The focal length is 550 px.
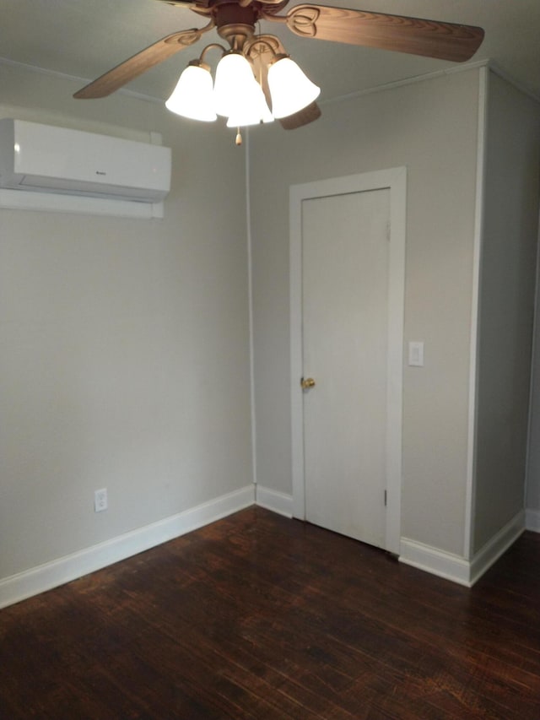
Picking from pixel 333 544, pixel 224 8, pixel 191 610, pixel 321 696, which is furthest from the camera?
pixel 333 544

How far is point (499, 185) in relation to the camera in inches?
103

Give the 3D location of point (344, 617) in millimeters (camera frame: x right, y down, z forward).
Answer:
(333, 1147, 2443)

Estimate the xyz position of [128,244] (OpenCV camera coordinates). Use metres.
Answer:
(-0.74, -0.60, 2.85)

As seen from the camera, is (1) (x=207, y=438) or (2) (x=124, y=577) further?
(1) (x=207, y=438)

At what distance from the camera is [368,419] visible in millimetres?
2992

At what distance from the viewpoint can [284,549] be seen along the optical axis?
3.05 metres

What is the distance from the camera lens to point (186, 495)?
327 centimetres

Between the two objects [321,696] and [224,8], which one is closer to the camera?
[224,8]

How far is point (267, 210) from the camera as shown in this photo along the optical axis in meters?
3.33

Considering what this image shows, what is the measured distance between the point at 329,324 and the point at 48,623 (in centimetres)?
202

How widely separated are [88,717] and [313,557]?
1377 millimetres

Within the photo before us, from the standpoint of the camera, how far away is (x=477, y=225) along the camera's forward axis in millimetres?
2467

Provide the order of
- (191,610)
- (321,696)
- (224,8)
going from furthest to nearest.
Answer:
(191,610)
(321,696)
(224,8)

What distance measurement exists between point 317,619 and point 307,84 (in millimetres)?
2121

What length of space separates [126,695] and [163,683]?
0.14 meters

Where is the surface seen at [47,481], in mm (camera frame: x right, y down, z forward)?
(-1070, 585, 2639)

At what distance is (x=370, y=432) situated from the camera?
299 centimetres

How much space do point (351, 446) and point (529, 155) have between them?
1815 millimetres

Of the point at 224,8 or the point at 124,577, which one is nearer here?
the point at 224,8

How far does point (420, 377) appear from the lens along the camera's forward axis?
2.74 m

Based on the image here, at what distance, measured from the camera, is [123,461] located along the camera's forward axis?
2934 millimetres

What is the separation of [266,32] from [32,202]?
1251mm
